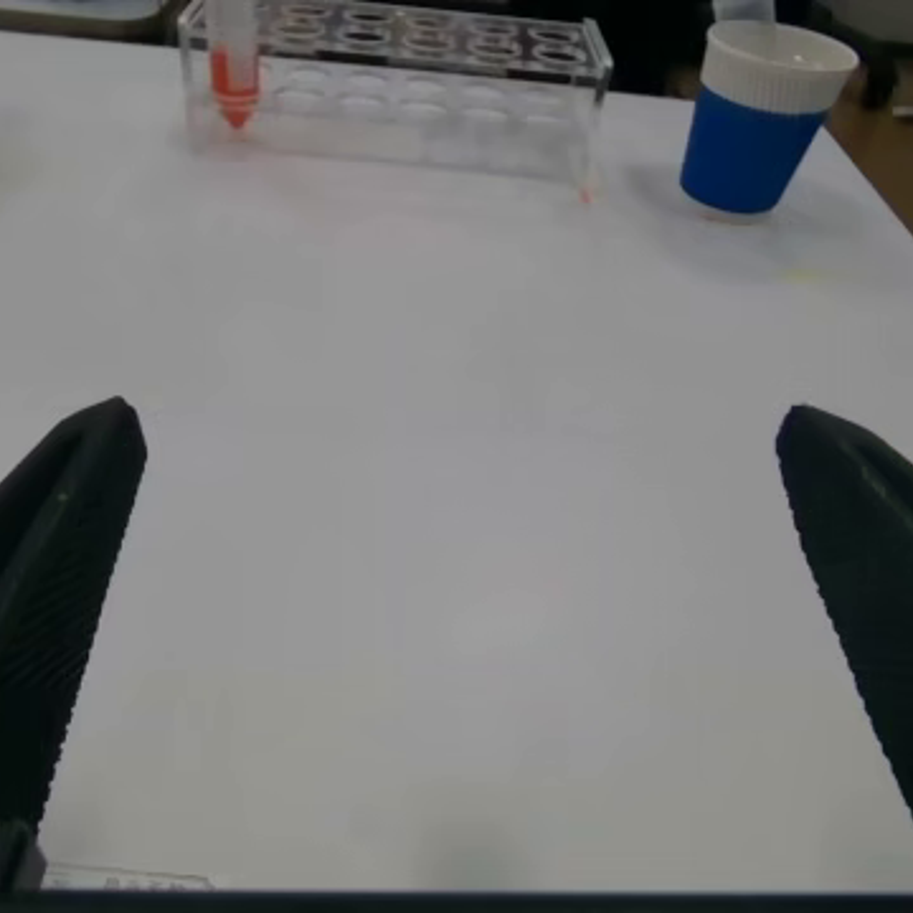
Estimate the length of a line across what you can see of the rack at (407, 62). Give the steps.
Actual span ≈ 24.9 cm
Edges: (179, 48), (600, 113)
Span in the image = √((600 - 179)² + (113 - 48)²) = 426 px
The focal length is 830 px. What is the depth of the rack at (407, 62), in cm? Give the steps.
Depth = focal length × actual span / span in the image = 830 × 24.9 / 426 = 48.5 cm
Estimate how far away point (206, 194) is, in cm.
46.2
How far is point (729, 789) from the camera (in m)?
0.235
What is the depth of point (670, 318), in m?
0.410
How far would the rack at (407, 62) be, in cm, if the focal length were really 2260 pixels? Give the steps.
Depth = focal length × actual span / span in the image = 2260 × 24.9 / 426 = 132.1 cm
